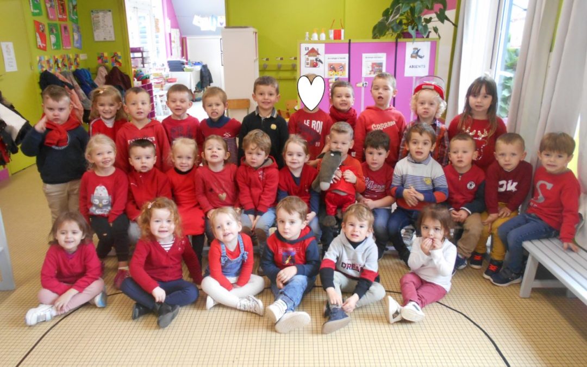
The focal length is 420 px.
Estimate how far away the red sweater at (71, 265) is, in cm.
204.7
